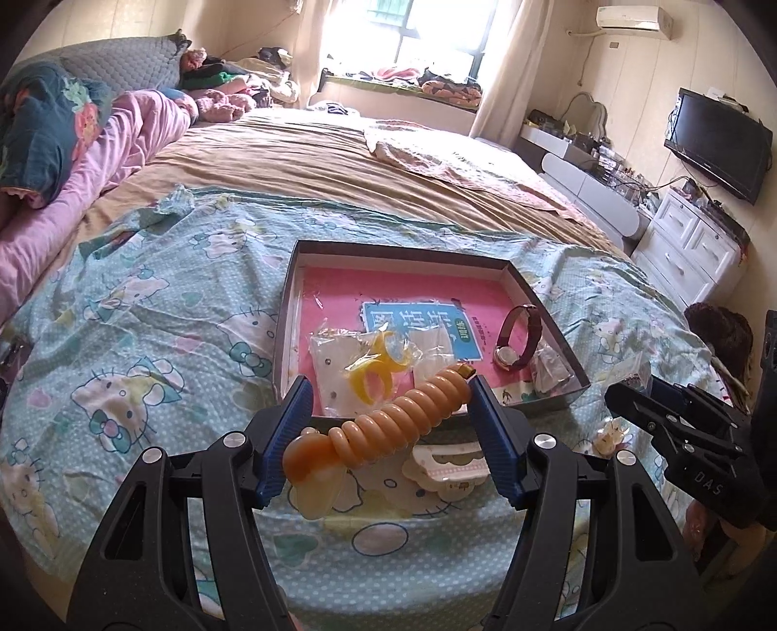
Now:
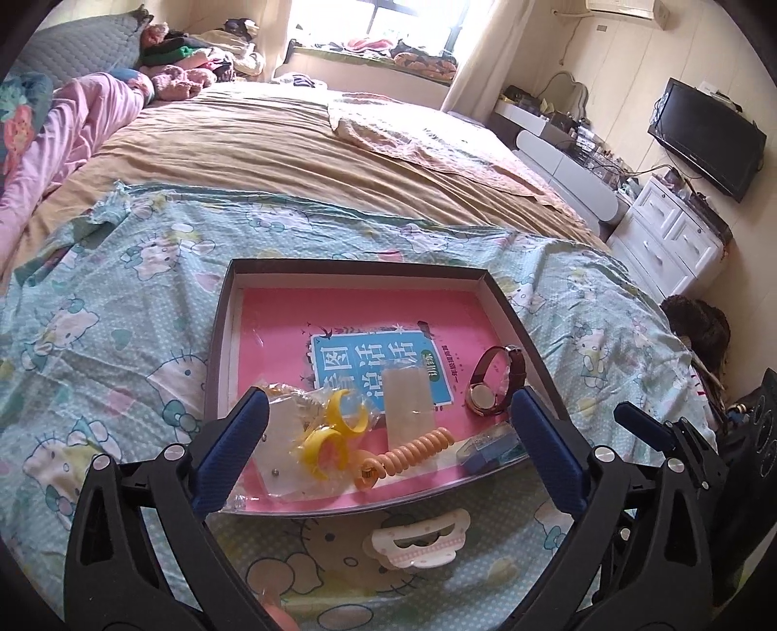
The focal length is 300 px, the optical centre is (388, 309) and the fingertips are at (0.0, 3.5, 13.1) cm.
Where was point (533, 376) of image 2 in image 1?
[555, 346]
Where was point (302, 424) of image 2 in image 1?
[356, 355]
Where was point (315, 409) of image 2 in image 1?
[367, 344]
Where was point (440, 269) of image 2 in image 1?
[471, 258]
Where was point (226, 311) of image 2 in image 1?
[291, 280]
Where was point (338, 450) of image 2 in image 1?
[384, 379]
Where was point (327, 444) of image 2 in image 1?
[375, 372]
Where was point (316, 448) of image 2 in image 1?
[366, 374]
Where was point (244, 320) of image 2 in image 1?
[305, 289]
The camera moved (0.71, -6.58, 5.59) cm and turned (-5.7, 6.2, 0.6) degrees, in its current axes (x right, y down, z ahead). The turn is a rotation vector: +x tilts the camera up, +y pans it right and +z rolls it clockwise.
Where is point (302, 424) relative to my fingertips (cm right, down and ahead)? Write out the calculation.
Match in image 1: (356, 355)
Lens distortion: too large to triangulate
Estimated depth ≈ 18.7 cm
Right of the camera ≈ -5.8 cm
Down from the camera ≈ 7.8 cm
From the fingertips = (right, down, depth) - fingertips = (-5.8, 7.8, 18.7) - (0.0, 3.5, 13.1) = (-5.8, 4.3, 5.6) cm
If I closed now, would that point be between the fingertips? no
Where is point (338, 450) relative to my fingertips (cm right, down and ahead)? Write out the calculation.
Match in image 1: (384, 379)
Lens distortion: too large to triangulate
Estimated depth ≈ 19.1 cm
Right of the camera ≈ -3.5 cm
Down from the camera ≈ 9.9 cm
From the fingertips = (right, down, depth) - fingertips = (-3.5, 9.9, 19.1) - (0.0, 3.5, 13.1) = (-3.5, 6.4, 6.0) cm
If I closed now, would that point be between the fingertips? no
